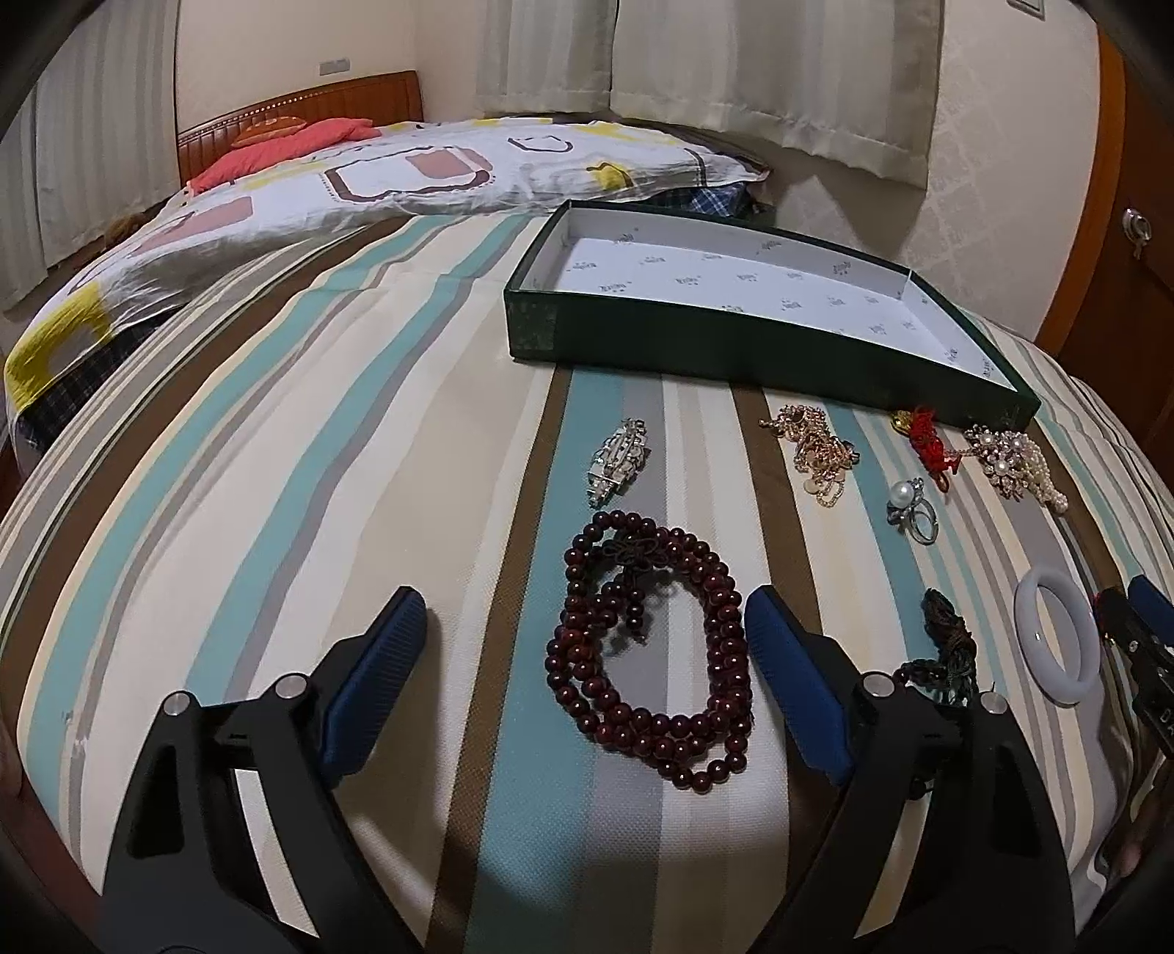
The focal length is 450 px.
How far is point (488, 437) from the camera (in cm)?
16.9
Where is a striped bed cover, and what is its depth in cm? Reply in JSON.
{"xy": [332, 432], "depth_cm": 16.7}
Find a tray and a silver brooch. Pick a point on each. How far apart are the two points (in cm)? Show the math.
Tray: at (907, 343), depth ≈ 27.0 cm
Silver brooch: at (621, 455), depth ≈ 16.2 cm
Difference across the image ≈ 24.8 cm
Depth difference = 27.0 - 16.2 = 10.8 cm
Distance = √(difference across the image² + depth difference²) = √(24.8² + 10.8²) = 27.0 cm
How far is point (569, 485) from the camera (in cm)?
15.4
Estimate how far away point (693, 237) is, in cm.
33.8
